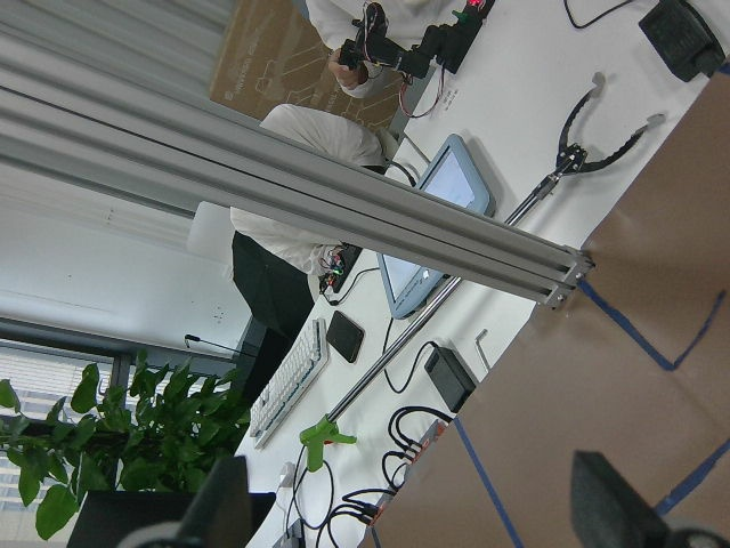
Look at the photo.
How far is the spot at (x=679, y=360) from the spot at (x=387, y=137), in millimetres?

Approx. 1130 millimetres.

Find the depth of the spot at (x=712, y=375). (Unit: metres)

Approx. 0.430 metres.

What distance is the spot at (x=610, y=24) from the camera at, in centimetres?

Approx. 72.7 centimetres.

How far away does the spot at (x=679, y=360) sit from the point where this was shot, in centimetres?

Approx. 45.7 centimetres.

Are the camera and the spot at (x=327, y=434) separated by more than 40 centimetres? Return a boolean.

True

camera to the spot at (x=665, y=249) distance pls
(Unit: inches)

Approx. 19.4 inches.

